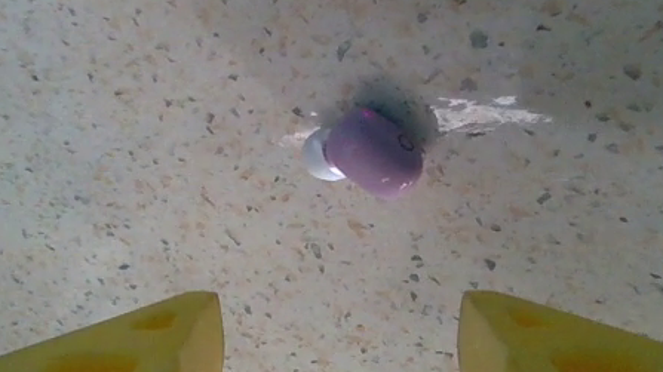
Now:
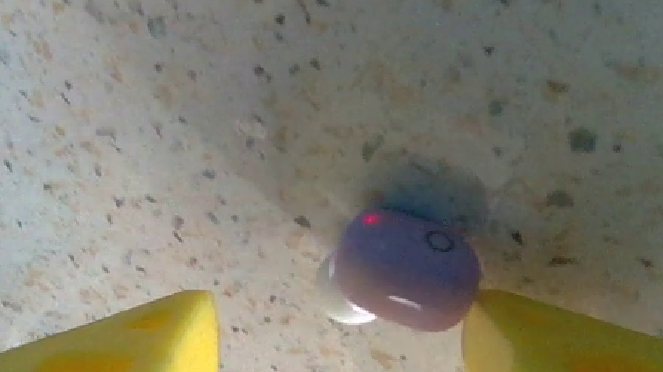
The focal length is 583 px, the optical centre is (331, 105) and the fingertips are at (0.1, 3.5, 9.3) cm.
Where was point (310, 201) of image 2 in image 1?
[302, 94]
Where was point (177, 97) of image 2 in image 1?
[213, 16]
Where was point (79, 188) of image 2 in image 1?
[140, 93]
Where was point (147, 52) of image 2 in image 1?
out of view
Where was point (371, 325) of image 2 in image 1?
[346, 193]
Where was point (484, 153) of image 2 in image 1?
[417, 51]
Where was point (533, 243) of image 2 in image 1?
[454, 121]
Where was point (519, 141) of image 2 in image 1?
[439, 41]
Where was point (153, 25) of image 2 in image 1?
out of view
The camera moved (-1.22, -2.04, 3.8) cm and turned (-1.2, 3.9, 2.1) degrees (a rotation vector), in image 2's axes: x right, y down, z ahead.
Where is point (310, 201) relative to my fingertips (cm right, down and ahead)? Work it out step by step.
Match in image 1: (302, 94)
Lens distortion: small
Without the rotation = (302, 94) rotated by (1.2, -3.9, -2.1) degrees = (261, 83)
Shift in y = 83 - 201 = -118 px
Pixels from centre = 83 - 105 = -22 px
Depth = (focal length · move down - pixels from centre · move ahead) / shift = (583 · (-2.04) - (-22) · 3.8) / (-118) = (-1189.32 - (-83.6)) / (-118) = -1105.72 / (-118) = 9.4 cm
Right of the camera = (x - centre x) · depth / focal length = (310 - 331) · 9.4 / 583 = -0.3 cm
Down from the camera = (y - centre y) · depth / focal length = (201 - 105) · 9.4 / 583 = 1.5 cm
Offset = (right, down, depth) - fingertips = (-0.3, 1.5, 9.4) - (0.1, 3.5, 9.3) = (-0.4, -2.0, 0.1) cm
Would the fingertips close on that exact spot? maybe
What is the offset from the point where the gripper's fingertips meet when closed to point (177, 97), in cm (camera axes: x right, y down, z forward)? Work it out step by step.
Match in image 1: (213, 16)
Lens distortion: small
Without the rotation = (213, 16) rotated by (1.2, -3.9, -2.1) degrees = (167, 7)
Shift in y = 7 - 97 = -90 px
Pixels from centre = 7 - 105 = -98 px
Depth = (focal length · move down - pixels from centre · move ahead) / shift = (583 · (-2.04) - (-98) · 3.8) / (-90) = (-1189.32 - (-372.4)) / (-90) = -816.92 / (-90) = 9.1 cm
Right of the camera = (x - centre x) · depth / focal length = (177 - 331) · 9.1 / 583 = -2.4 cm
Down from the camera = (y - centre y) · depth / focal length = (97 - 105) · 9.1 / 583 = -0.1 cm
Offset = (right, down, depth) - fingertips = (-2.4, -0.1, 9.1) - (0.1, 3.5, 9.3) = (-2.5, -3.6, -0.2) cm
Would the fingertips close on that exact spot? no
